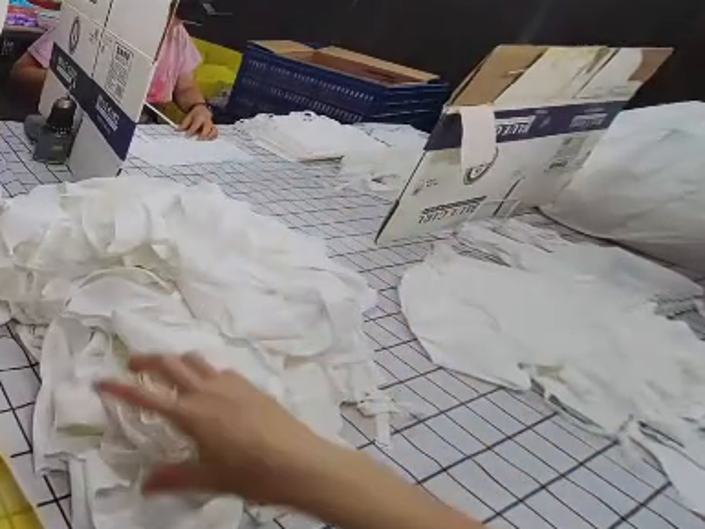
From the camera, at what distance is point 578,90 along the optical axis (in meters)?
1.217

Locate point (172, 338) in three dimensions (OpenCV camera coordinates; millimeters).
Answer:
(-149, 94, 545)

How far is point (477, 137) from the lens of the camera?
1.026m

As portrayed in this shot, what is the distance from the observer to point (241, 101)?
263.6 cm

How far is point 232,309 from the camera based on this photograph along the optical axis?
1.944ft

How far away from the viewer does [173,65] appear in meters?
1.501

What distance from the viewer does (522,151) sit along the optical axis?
4.163 ft

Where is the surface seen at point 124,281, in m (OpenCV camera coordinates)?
(-0.198, 0.034, 0.550)

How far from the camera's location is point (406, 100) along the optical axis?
245.2 centimetres

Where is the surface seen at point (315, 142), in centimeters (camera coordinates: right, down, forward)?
(-6.1, -40.2, 158.2)

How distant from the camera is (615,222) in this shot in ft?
5.300

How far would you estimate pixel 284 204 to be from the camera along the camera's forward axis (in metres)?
1.167

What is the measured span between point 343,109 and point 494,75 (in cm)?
156.8
